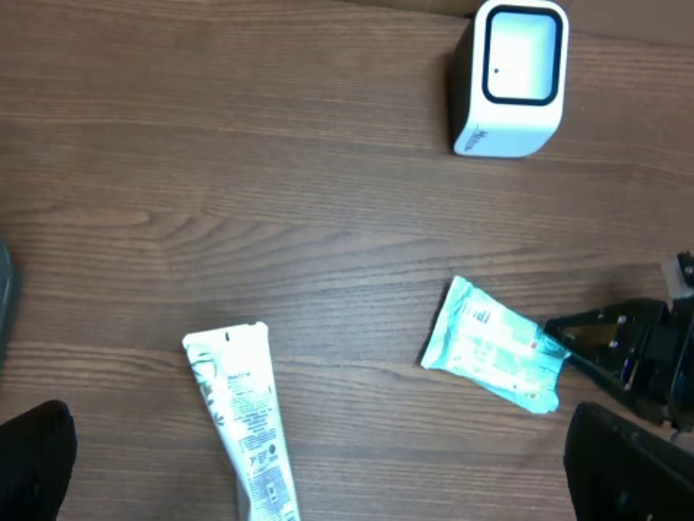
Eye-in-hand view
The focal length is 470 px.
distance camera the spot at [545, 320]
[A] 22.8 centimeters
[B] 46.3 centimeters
[B] 46.3 centimeters
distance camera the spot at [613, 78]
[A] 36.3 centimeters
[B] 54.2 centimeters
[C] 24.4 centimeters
[B] 54.2 centimeters
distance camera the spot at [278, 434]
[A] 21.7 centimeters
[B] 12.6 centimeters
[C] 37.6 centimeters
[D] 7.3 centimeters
[C] 37.6 centimeters
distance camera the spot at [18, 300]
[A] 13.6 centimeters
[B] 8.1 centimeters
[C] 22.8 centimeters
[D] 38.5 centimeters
[D] 38.5 centimeters
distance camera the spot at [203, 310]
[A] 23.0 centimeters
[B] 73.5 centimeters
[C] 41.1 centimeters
[C] 41.1 centimeters
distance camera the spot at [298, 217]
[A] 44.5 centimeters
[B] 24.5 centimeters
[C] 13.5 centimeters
[A] 44.5 centimeters
